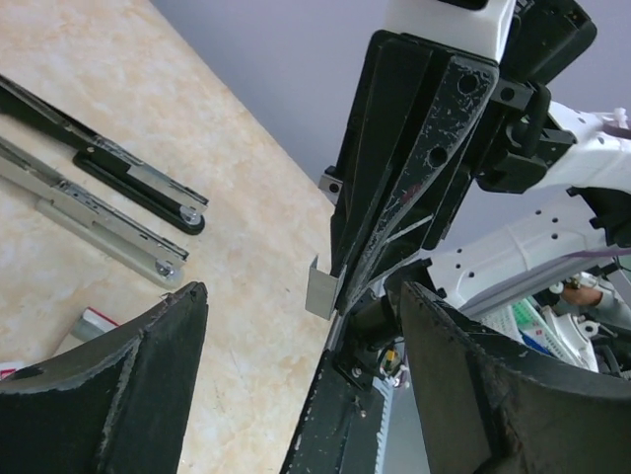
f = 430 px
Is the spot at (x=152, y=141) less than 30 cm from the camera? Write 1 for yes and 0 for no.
0
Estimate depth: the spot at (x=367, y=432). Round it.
53 cm
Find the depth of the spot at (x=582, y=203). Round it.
48 cm
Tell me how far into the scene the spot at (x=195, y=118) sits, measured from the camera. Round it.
64 cm
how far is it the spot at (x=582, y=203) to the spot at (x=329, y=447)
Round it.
39 cm
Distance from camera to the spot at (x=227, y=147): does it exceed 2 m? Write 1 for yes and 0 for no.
0
